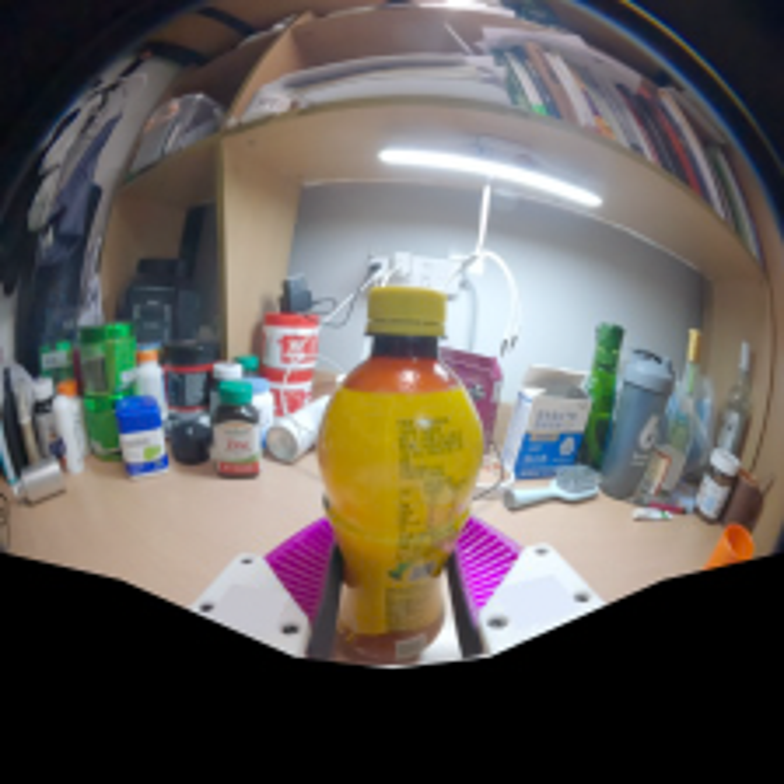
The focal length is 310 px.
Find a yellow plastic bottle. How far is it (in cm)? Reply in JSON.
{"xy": [400, 435], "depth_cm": 7.4}
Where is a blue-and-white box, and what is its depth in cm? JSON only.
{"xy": [544, 432], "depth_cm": 39.2}
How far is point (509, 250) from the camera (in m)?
0.569
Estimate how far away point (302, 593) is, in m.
0.076
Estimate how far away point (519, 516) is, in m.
0.320
